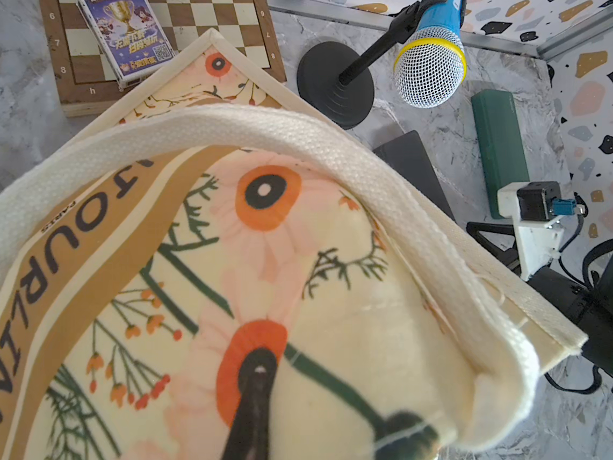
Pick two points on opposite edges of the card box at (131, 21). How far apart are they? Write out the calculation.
Physical span ≈ 5.7 cm
Opposite edges: (98, 39), (152, 11)
Span in pixels = √((152 - 98)² + (39 - 11)²) = 61 px
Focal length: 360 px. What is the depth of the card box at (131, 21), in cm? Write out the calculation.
Depth = focal length × physical span / span in pixels = 360 × 5.7 / 61 = 33.6 cm
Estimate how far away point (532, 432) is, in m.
0.524
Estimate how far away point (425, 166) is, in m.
0.490
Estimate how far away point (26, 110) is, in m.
0.342
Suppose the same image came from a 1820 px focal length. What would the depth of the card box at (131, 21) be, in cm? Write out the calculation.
Depth = focal length × physical span / span in pixels = 1820 × 5.7 / 61 = 170.1 cm
